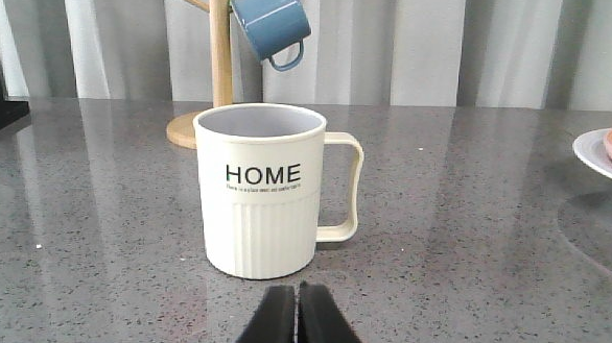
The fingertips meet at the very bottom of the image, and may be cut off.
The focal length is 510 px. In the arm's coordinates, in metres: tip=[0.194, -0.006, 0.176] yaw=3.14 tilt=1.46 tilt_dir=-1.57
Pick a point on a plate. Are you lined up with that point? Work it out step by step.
Plate: at (606, 157)
Going straight down, the gripper lands: below the image
Error right in the image ≈ 0.270 m
Error up in the image ≈ 0.326 m
Image right, in the arm's axes = (cos(yaw), sin(yaw)) = (cos(3.14), sin(3.14)) = (-1.000, 0.002)
Image up, in the arm's axes = (-sin(yaw), cos(yaw)) = (-0.002, -1.000)
Move = error right × image right + error up × image up = 0.270 × (-1.000, 0.002) + 0.326 × (-0.002, -1.000) = (-0.271, -0.325) m
Goal = tip + move = (0.194, -0.006) + (-0.271, -0.325) = (-0.077, -0.331) m
Length of the move = √((-0.271)² + (-0.325)²) = 0.423 m
Lined up (within 0.02 m)? 0.423 ≥ 0.02, so no
